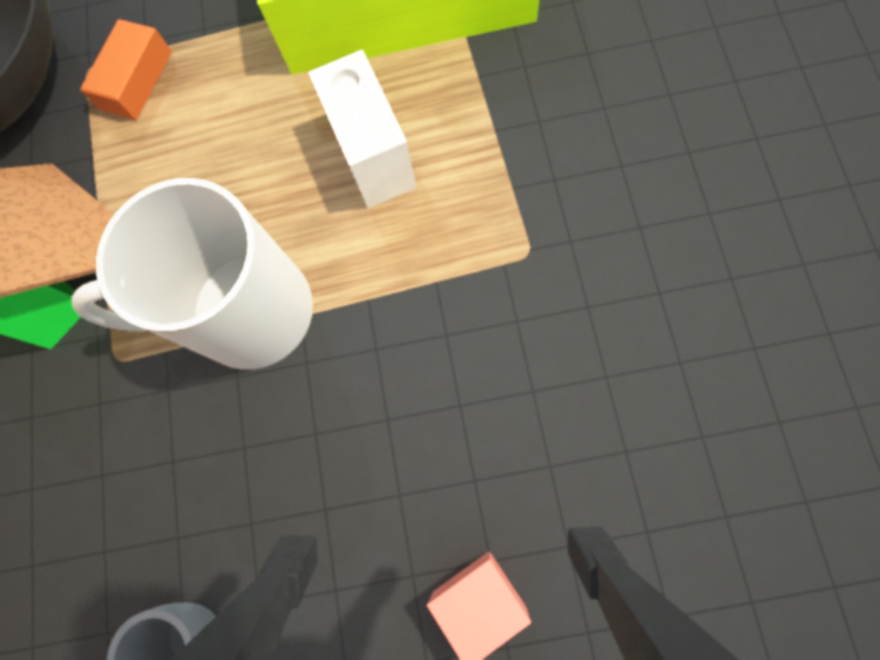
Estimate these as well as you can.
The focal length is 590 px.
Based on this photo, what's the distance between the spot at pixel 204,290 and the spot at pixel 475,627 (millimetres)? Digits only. 272
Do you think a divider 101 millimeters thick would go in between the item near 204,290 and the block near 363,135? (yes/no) No.
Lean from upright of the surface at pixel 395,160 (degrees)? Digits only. 0
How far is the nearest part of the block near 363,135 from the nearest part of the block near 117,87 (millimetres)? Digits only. 145
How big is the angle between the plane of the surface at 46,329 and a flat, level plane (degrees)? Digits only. 90
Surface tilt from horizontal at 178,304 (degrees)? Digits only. 90
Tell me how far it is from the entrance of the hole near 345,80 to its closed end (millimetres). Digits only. 7
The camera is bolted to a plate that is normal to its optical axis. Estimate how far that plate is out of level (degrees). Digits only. 15
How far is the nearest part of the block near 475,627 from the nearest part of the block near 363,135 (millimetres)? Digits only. 239
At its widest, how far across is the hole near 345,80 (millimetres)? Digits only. 19
